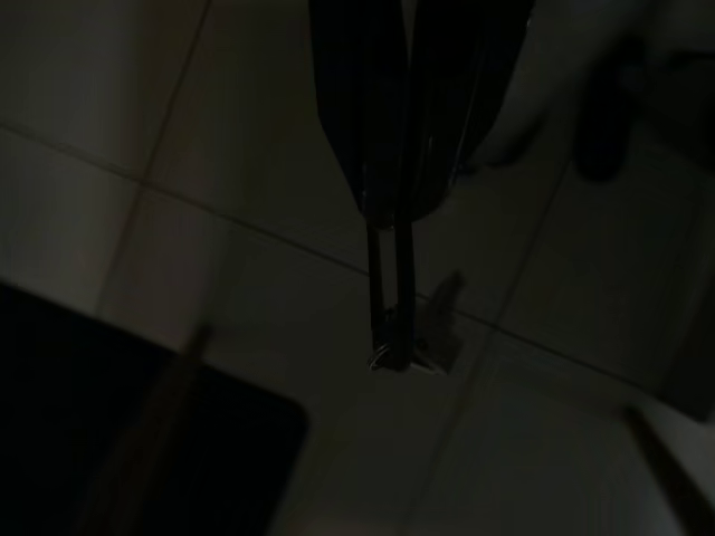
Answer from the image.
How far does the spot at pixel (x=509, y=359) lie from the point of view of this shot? 69.6 centimetres
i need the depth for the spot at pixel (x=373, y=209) 9.2 centimetres
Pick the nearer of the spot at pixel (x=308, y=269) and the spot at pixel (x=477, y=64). the spot at pixel (x=477, y=64)
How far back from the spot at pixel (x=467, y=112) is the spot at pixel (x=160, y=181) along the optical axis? 62.8 centimetres
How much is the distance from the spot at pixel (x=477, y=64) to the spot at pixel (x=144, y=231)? 73.6 centimetres
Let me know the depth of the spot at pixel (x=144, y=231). 70.7 centimetres
